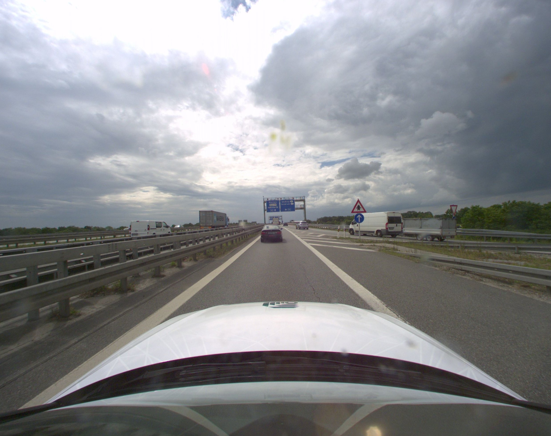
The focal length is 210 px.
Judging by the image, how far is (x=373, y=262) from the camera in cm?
751

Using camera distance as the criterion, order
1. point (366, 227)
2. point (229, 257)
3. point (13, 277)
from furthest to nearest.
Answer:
point (366, 227)
point (229, 257)
point (13, 277)

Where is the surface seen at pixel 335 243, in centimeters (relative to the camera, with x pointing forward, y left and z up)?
(1450, -406, -169)

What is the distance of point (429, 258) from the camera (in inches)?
295

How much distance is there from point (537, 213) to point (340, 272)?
78.9 metres

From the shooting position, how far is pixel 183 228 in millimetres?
47638

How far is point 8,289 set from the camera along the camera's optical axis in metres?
3.42

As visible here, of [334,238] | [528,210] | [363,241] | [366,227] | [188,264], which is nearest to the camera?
[188,264]

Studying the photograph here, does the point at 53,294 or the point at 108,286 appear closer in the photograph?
the point at 53,294

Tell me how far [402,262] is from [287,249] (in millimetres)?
5746

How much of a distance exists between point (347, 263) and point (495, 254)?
7.39 m

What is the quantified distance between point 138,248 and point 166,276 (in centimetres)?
162

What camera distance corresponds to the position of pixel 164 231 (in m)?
22.9

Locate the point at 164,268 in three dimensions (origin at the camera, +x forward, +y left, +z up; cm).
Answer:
(657, 338, -154)

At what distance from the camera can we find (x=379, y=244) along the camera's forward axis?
541 inches

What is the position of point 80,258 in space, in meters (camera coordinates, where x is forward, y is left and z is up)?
(3.68, 3.32, -0.68)

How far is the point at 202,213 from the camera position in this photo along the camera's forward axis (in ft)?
128

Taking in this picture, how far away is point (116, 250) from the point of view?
177 inches

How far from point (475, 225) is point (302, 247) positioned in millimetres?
71420

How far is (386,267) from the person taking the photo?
6.82 meters

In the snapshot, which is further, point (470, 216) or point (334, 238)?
point (470, 216)

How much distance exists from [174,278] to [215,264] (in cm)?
212

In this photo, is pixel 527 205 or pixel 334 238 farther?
pixel 527 205
